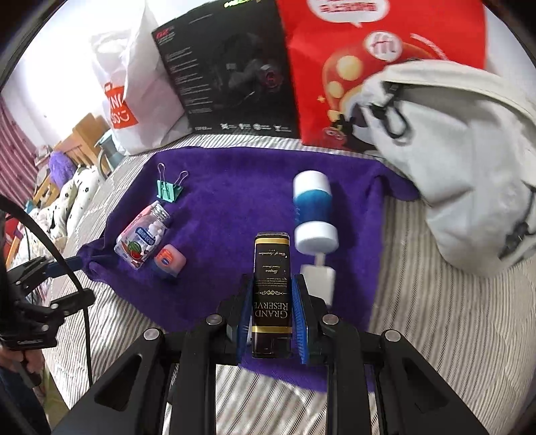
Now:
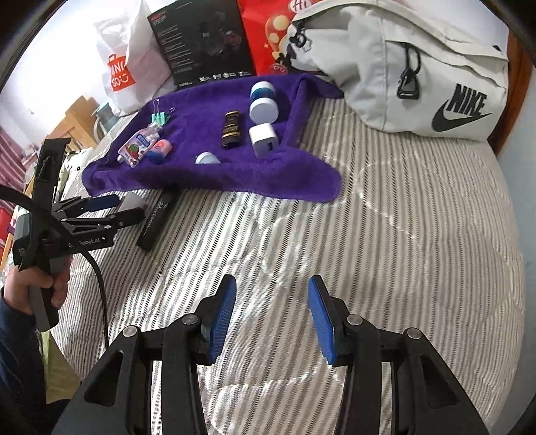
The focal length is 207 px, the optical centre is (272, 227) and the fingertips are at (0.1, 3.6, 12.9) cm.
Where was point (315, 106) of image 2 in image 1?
[384, 214]
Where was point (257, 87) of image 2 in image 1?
[307, 186]
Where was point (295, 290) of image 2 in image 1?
out of view
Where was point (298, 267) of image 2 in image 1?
out of view
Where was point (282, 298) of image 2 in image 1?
out of view
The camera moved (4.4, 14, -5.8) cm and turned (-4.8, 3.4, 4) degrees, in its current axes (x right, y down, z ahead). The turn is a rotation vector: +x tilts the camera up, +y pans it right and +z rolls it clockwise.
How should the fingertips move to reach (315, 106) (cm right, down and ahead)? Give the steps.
Match in image 1: (384, 214)
Lens distortion: too large to triangulate
Depth: about 26.2 cm
Right of the camera: about 6.3 cm
Down from the camera: about -17.9 cm
From the fingertips = (right, down, depth) - fingertips = (6.3, -17.9, 26.2) - (0.1, 3.6, 12.9) = (6.2, -21.5, 13.3) cm
Is that point where the fingertips would close? no
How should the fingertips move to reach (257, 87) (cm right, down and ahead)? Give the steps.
Match in image 1: (307, 186)
Lens distortion: too large to triangulate
Depth: about 24.0 cm
Right of the camera: about -2.0 cm
Down from the camera: about -19.6 cm
From the fingertips = (right, down, depth) - fingertips = (-2.0, -19.6, 24.0) - (0.1, 3.6, 12.9) = (-2.1, -23.2, 11.1) cm
Is that point where the fingertips would close? no
